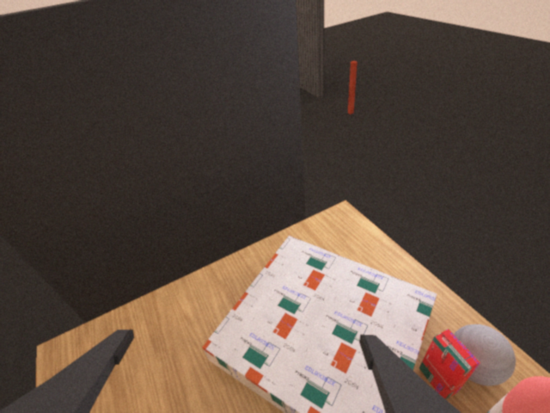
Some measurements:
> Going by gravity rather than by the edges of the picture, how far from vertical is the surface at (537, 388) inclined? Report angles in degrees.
28
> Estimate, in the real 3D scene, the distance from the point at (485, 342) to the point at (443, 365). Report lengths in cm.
5.6
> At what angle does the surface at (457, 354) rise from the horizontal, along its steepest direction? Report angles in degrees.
1
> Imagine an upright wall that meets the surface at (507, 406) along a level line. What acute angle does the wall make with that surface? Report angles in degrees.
0
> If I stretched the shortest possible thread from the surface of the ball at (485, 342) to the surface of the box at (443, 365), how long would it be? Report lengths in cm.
0.7
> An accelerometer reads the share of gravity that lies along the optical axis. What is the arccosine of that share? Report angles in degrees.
48
